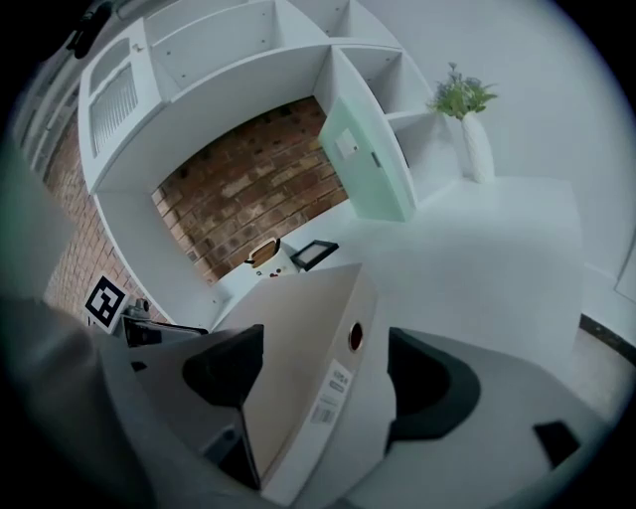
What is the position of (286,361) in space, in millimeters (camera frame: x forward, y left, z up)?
(110, 30, -89)

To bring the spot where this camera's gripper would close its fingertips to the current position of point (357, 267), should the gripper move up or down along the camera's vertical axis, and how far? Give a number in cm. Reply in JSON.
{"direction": "up", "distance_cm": 3.9}

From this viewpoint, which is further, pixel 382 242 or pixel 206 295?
pixel 206 295

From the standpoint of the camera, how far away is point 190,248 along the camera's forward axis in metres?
0.492

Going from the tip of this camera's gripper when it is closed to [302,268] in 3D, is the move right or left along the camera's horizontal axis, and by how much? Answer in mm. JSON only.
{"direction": "left", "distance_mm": 45}

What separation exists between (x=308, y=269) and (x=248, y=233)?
325mm

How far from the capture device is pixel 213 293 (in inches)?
18.70

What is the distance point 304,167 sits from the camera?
1.731ft

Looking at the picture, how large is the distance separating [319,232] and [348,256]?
23.1 centimetres

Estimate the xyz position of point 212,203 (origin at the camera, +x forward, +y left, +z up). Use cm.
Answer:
(47.4, 41.3, 20.0)

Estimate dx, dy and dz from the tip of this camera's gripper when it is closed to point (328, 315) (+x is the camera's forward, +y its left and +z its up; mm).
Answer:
(29, -13, -2)

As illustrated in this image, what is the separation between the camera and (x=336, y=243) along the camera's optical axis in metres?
0.442

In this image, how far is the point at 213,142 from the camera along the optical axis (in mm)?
407

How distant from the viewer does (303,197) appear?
560 mm

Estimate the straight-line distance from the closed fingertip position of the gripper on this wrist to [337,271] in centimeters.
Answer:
9.5

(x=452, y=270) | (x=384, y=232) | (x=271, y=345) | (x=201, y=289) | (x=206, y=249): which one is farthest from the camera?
(x=206, y=249)

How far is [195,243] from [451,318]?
2.449 feet

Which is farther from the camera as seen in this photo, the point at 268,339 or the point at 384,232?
the point at 384,232

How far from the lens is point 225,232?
51.8cm

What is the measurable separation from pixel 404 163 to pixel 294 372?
44.8 cm

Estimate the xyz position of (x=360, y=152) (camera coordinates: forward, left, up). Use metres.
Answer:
(0.304, -0.089, 0.242)

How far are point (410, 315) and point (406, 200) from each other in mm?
282

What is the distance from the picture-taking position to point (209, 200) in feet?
1.536

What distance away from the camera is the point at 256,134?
1.456ft

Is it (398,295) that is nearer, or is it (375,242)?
(398,295)

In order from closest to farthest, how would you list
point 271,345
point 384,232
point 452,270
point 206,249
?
1. point 271,345
2. point 452,270
3. point 384,232
4. point 206,249

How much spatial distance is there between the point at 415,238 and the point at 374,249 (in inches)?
3.44
